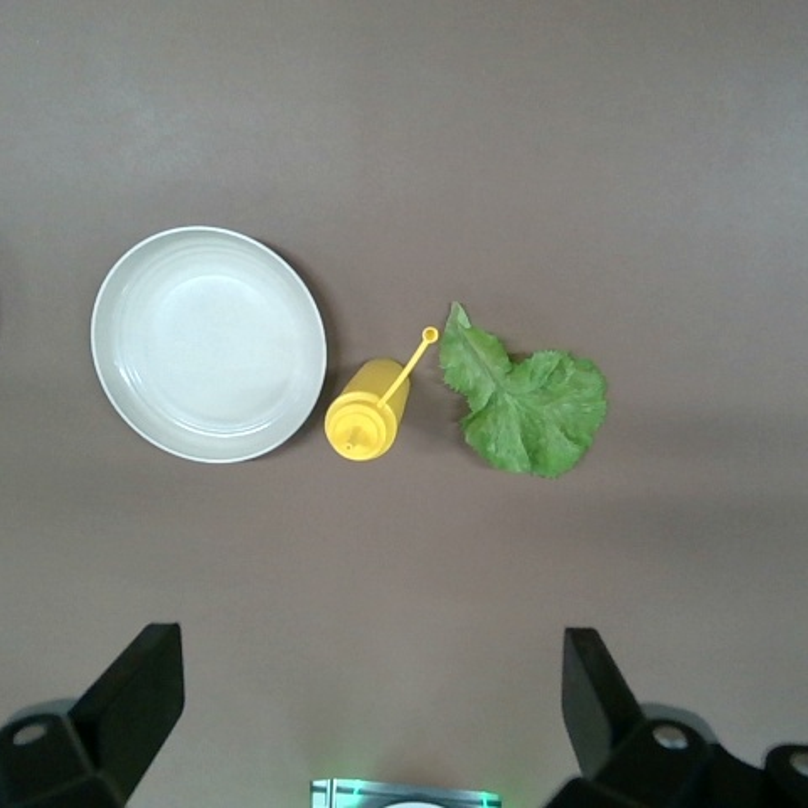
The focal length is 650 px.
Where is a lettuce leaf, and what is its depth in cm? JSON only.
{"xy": [539, 408], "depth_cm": 54.5}
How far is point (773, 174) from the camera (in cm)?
50.5
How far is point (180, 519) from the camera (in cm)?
60.3
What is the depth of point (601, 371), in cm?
55.1
